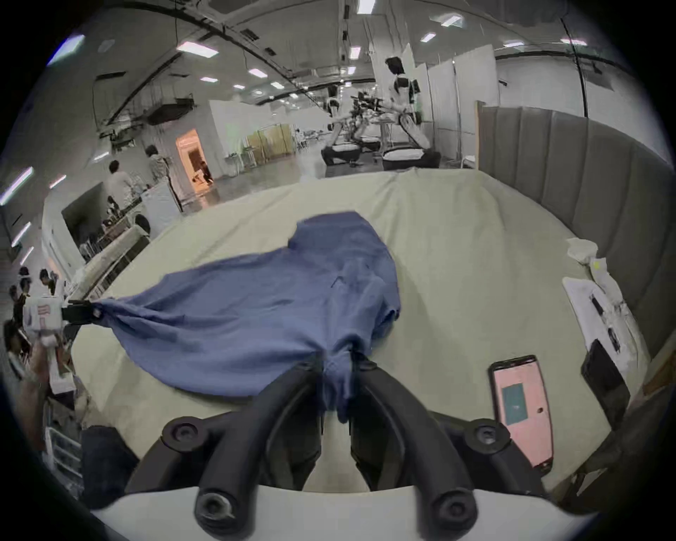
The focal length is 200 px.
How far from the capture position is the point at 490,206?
463 millimetres

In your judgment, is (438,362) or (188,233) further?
(188,233)

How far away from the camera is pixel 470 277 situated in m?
0.291

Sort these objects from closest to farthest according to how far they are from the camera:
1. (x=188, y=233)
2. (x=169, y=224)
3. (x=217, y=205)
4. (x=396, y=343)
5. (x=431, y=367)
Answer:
(x=431, y=367), (x=396, y=343), (x=188, y=233), (x=217, y=205), (x=169, y=224)

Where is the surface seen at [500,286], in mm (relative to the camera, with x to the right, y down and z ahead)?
(271, 25, 262)

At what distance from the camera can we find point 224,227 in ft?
2.241

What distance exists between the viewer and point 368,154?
3910mm

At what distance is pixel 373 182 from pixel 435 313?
661 millimetres

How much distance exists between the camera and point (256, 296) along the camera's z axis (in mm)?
323

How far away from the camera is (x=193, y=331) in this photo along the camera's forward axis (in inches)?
10.50

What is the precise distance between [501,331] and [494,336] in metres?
0.015

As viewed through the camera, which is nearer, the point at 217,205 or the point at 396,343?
the point at 396,343

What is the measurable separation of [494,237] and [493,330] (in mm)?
253

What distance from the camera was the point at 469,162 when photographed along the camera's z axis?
118.1 centimetres

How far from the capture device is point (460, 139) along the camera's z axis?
88.59 inches

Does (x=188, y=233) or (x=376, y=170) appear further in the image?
(x=376, y=170)

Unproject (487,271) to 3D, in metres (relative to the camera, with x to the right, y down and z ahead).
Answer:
(0.266, 0.000, 0.292)

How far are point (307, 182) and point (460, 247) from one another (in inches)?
32.78

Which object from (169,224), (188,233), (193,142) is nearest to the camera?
(188,233)

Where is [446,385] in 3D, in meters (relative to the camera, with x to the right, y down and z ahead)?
(0.123, 0.130, 0.181)

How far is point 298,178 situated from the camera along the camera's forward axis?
3408mm

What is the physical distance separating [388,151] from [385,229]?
2318mm

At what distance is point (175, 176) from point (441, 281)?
8.672 m
